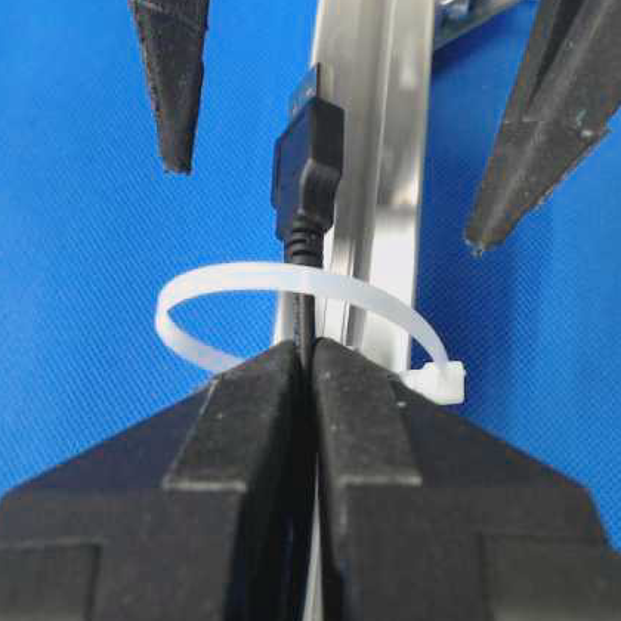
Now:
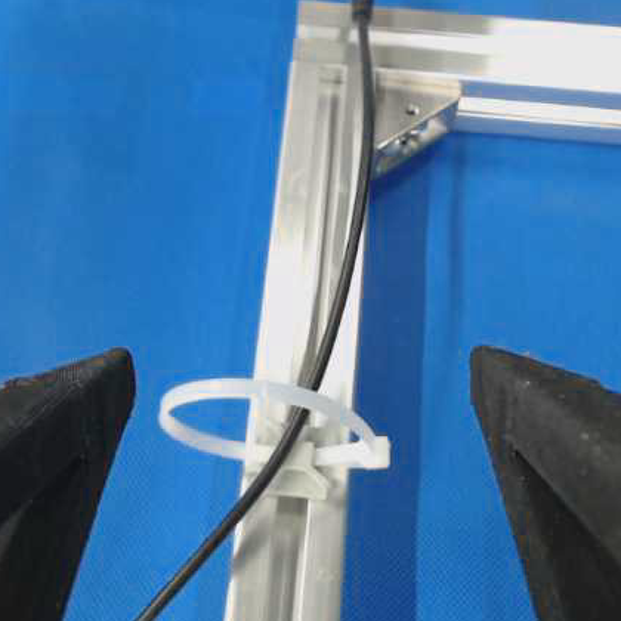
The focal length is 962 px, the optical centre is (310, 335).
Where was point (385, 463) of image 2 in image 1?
[460, 397]
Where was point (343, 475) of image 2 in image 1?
hidden
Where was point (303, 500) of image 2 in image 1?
hidden
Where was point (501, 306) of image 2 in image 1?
[591, 212]
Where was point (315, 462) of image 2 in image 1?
hidden
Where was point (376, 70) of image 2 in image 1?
out of view
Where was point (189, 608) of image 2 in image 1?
hidden
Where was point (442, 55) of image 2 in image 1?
out of view
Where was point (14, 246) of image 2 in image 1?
out of view
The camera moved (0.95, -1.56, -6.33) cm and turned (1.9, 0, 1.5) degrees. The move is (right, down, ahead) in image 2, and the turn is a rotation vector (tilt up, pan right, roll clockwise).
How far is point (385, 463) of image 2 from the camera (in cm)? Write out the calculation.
Match in image 1: (460, 397)
Lens distortion: small
Without the rotation = (460, 397) rotated by (-1.9, 0, -1.5) degrees = (462, 425)
Shift in x = 462 - 385 = 77 px
Pixels from centre = 462 - 310 = 152 px
Depth = (focal length · move right - pixels from centre · move ahead) / shift = (962 · 0.95 - 152 · (-6.33)) / 77 = (913.9 - (-962.16)) / 77 = 1876.06 / 77 = 24.4 cm
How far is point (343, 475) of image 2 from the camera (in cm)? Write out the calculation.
Match in image 1: hidden, so can't triangulate
Depth ≈ 25.0 cm
